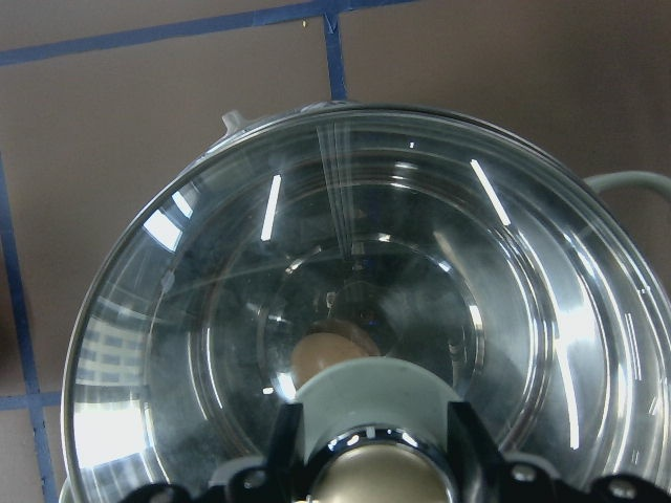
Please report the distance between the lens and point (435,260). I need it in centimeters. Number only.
27.4
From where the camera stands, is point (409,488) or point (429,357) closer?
point (409,488)
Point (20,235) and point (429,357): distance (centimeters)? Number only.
28.7
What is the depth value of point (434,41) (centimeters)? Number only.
31.2
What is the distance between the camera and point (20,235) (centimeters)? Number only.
33.3
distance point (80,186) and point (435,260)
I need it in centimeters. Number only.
24.2
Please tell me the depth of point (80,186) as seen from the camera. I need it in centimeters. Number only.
32.9
